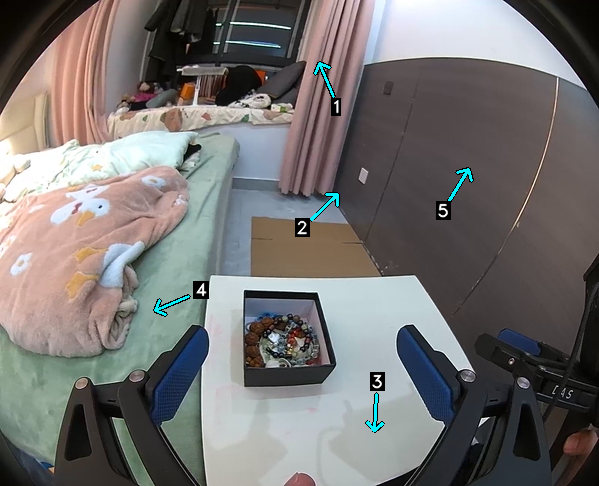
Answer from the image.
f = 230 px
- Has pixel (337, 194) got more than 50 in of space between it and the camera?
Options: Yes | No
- Yes
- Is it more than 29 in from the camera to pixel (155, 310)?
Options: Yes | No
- No
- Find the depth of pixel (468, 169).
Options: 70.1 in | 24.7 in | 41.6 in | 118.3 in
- 24.7 in
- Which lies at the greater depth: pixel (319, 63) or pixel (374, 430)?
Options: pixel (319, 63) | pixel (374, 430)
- pixel (319, 63)
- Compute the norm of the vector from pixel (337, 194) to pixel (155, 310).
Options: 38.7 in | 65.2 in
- 65.2 in
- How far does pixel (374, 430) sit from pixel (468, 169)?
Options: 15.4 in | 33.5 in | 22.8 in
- 33.5 in
